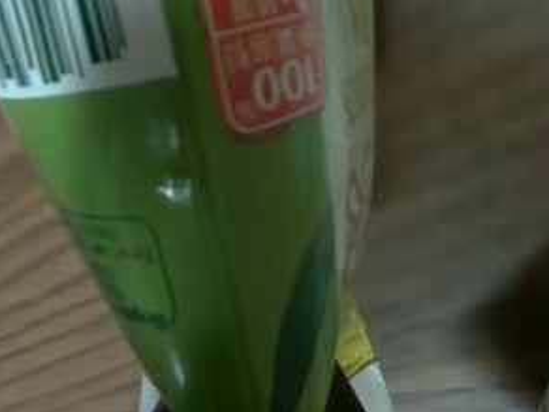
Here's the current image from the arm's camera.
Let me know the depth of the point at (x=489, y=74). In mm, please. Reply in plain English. From the viewpoint of this photo, the point at (x=489, y=74) is 147 millimetres away.
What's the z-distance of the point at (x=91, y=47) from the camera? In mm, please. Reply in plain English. The camera sees the point at (x=91, y=47) at a depth of 52 millimetres.
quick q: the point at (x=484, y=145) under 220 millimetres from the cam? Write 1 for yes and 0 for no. 1
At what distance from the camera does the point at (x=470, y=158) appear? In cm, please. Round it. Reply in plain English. The point at (x=470, y=158) appears at a camera distance of 15 centimetres.
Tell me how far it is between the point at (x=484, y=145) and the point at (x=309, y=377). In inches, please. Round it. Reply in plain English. In the real scene, the point at (x=484, y=145) and the point at (x=309, y=377) are separated by 4 inches, point to point.
